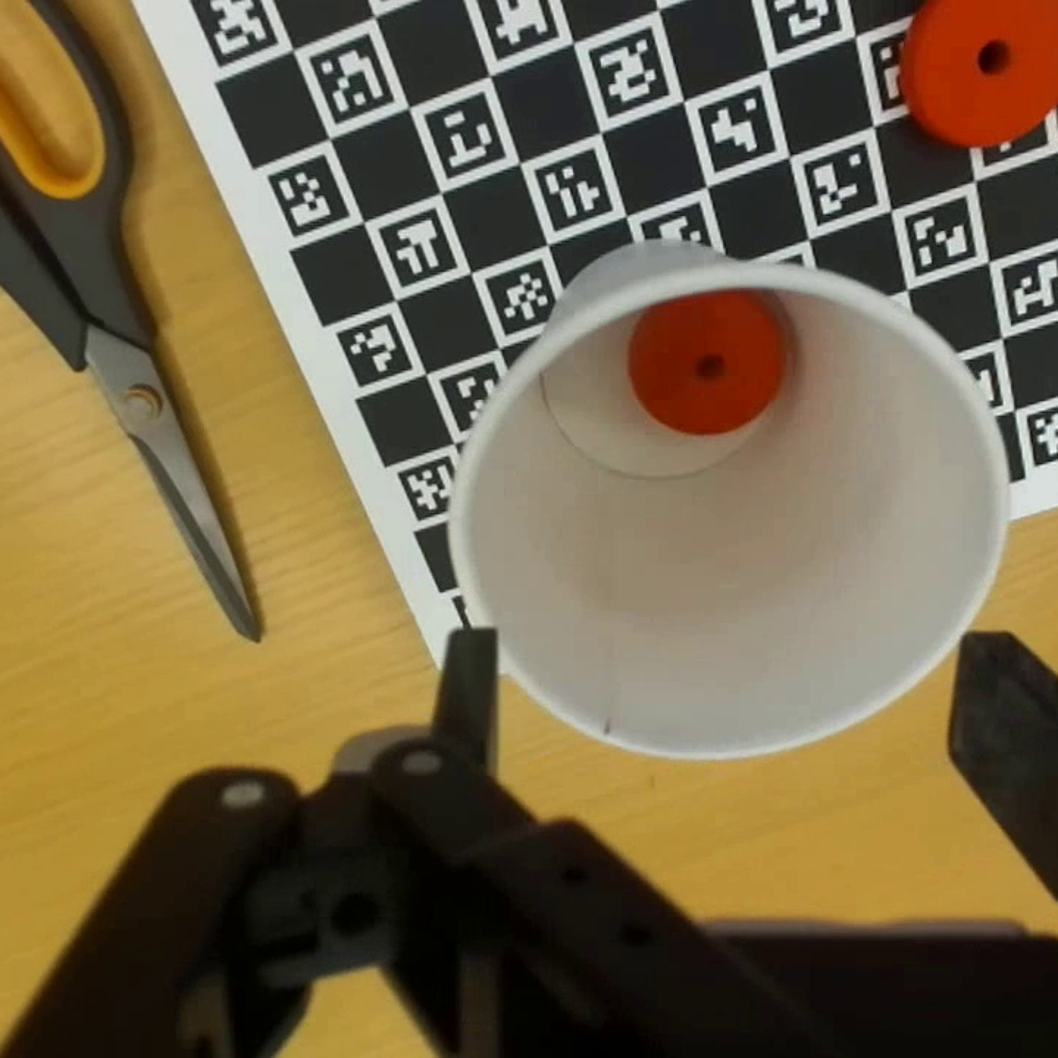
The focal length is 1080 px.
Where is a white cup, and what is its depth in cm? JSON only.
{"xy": [750, 589], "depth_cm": 22.6}
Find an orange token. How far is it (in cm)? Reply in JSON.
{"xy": [675, 384], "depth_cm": 26.0}
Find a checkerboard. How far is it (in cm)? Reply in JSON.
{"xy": [351, 266], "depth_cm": 26.4}
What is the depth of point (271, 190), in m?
0.256
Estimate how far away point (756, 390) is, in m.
0.260
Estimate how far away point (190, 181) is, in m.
0.264
